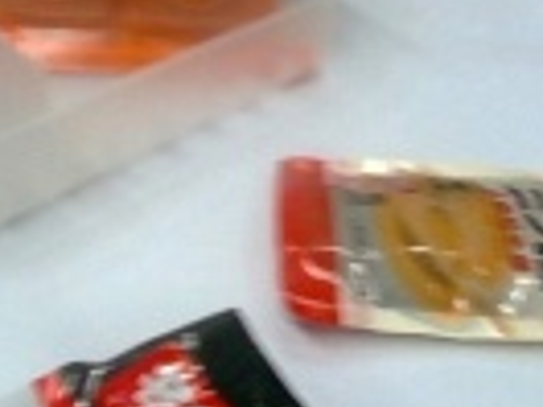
How far from the camera would you say the spot at pixel column 170, row 380 is?
1) 44.9 inches
2) 22.6 inches
3) 11.3 inches
4) 89.5 inches
Answer: 3
Work out how far the spot at pixel column 388, row 113 is from the camera's viewpoint.
1) 16.7 inches
2) 23.5 inches
3) 11.8 inches
4) 8.3 inches
Answer: 1
Can you tell if the spot at pixel column 540, row 330 is more than 9 inches away from the camera?
1) No
2) Yes
Answer: 2
Can you tell if the spot at pixel column 421, row 248 is more than 19 inches away from the camera?
1) Yes
2) No
Answer: 2
